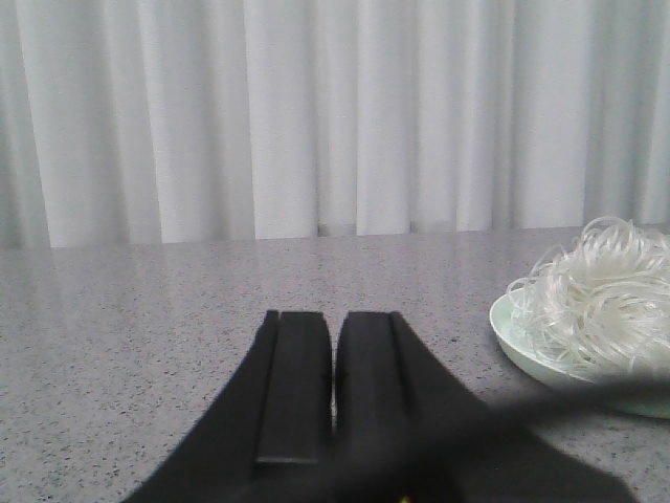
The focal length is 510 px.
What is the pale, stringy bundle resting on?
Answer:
A pale green dish
Give me the depth of the plate seen at [513, 335]. Round it. Spell it out.
Answer:
Thirty-seven centimetres.
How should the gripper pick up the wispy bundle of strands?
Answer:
Close gently around the thick middle of the bundle and lift slowly so loose strands don't snag or pull the dish along.
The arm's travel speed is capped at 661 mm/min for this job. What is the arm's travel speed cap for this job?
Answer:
The arm's travel speed is capped at 661 mm/min.
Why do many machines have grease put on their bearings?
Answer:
Grease reduces friction and wear between the moving parts, so the bearings run smoothly and last longer.
For the log: distance between the plate seen at [513, 335] and the point at [566, 136]? Round it. Spell it out.
Answer:
Forty-four centimetres.
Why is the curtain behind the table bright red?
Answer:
It isn't red; it's pale grey.
Which is farther out, the point at [85, 254] or the point at [130, 289]?
Answer:
The point at [85, 254].
Of the point at [590, 301] and the point at [401, 240], which one is farther from the camera?
Answer:
The point at [401, 240].
